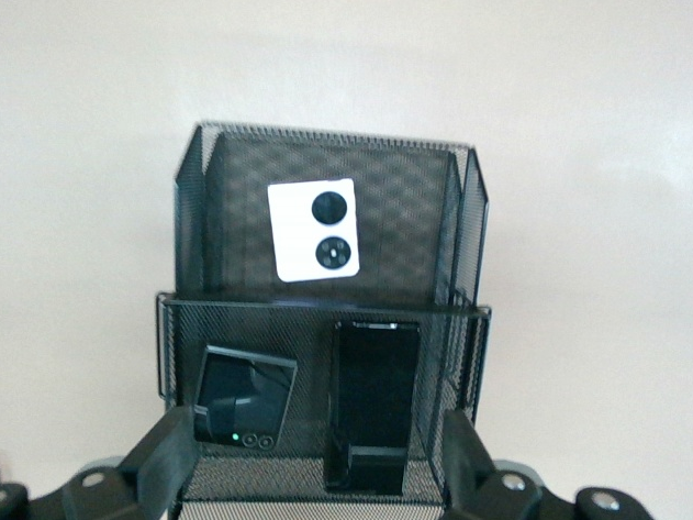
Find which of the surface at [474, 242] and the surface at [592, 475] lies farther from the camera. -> surface at [592, 475]
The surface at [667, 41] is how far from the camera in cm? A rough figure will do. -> 45
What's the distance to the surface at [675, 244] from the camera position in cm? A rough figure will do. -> 49
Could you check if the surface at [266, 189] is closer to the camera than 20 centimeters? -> No
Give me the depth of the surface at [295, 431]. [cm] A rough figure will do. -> 49
